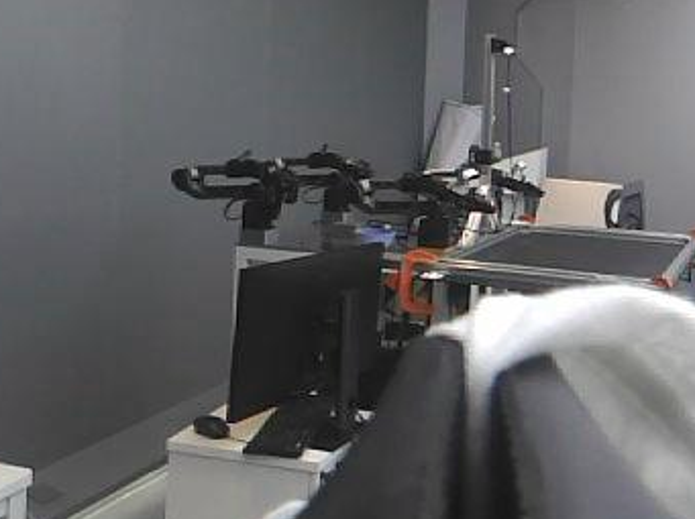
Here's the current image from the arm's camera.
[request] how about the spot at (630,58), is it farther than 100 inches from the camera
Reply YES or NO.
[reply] YES
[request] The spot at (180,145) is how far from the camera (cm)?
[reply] ~397.7 centimeters
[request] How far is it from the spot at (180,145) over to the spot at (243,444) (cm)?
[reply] ~165.1 centimeters
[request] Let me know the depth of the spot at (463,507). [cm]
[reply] ~9.9 centimeters
